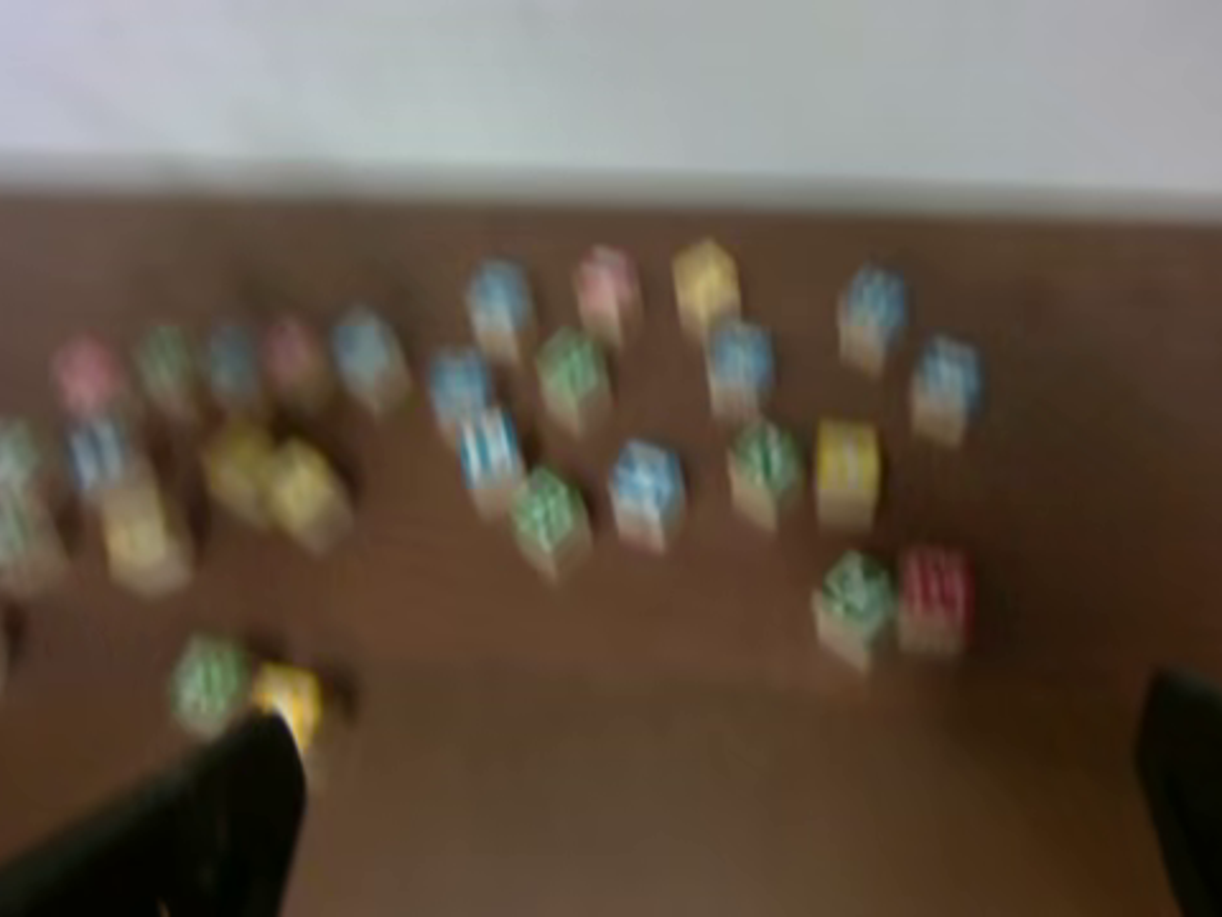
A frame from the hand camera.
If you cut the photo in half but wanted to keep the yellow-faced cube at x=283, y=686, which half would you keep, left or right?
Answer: left
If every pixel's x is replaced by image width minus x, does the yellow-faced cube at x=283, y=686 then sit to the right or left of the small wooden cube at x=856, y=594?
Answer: right
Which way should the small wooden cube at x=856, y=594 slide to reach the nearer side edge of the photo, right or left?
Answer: right
